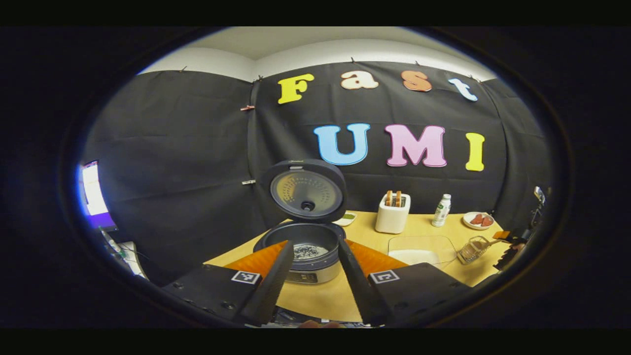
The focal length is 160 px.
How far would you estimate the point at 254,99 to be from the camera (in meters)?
1.093

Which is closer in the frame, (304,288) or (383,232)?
(304,288)

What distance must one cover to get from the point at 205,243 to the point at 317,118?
1.249 m

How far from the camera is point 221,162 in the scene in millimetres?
971

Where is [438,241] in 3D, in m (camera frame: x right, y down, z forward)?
(0.440, 0.251, 0.385)

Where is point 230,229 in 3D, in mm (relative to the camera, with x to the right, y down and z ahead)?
(-652, 435, 1025)

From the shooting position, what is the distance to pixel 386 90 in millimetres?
722

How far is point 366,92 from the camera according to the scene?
0.779 m

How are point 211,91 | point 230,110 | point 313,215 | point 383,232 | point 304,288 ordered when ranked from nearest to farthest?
point 304,288 < point 313,215 < point 383,232 < point 211,91 < point 230,110

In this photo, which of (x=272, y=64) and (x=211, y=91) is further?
(x=272, y=64)

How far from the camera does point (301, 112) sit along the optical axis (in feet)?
3.166

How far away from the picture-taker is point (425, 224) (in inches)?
23.49

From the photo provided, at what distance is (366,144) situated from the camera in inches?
33.70

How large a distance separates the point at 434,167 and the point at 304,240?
32.12 inches

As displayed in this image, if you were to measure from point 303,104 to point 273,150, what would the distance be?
42.9 cm

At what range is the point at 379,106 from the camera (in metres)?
0.772

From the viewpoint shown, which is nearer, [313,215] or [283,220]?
[313,215]

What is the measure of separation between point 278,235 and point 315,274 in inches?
8.37

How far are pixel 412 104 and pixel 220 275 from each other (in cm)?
103.5

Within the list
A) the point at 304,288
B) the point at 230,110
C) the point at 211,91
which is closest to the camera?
the point at 304,288

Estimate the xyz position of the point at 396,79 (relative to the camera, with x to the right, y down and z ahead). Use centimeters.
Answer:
(49.3, -68.6, 67.0)

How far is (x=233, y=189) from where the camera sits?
1.068 metres

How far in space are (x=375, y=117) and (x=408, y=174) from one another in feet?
1.378
